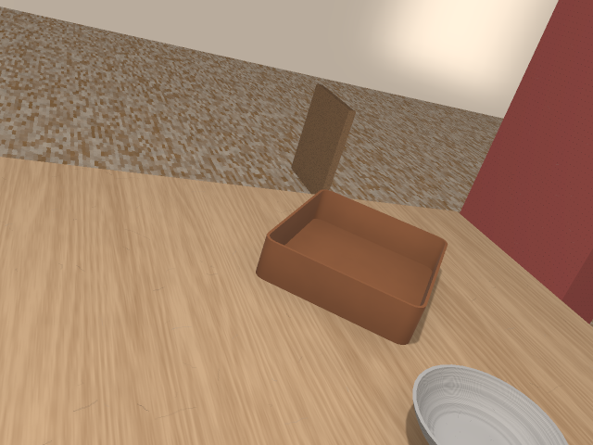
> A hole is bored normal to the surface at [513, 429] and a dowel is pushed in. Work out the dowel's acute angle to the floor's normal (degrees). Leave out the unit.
40
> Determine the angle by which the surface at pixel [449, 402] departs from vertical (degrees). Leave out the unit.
52
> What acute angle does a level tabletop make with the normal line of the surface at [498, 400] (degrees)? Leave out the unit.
38
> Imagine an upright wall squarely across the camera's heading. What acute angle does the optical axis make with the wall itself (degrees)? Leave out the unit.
65
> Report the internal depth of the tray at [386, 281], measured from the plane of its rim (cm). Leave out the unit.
4.1
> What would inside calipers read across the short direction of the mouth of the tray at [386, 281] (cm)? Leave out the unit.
16.1
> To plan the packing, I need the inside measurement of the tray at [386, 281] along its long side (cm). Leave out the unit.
18.1
